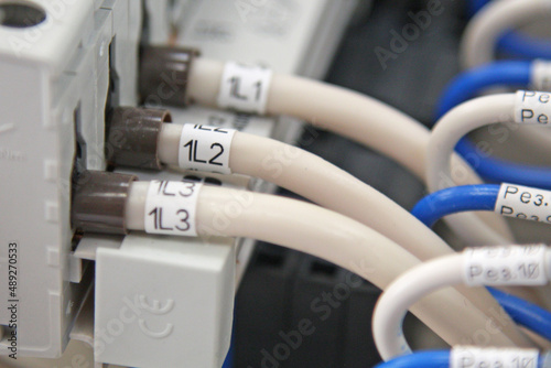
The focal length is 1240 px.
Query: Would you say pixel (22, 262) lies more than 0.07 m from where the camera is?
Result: yes
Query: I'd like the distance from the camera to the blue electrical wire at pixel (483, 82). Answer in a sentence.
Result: Seen from the camera, the blue electrical wire at pixel (483, 82) lies at a depth of 0.178 m.
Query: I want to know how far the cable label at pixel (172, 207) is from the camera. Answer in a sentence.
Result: The estimated depth of the cable label at pixel (172, 207) from the camera is 0.148 m.
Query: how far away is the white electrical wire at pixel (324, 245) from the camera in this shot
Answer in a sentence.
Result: From the viewpoint of this photo, the white electrical wire at pixel (324, 245) is 0.147 m away.
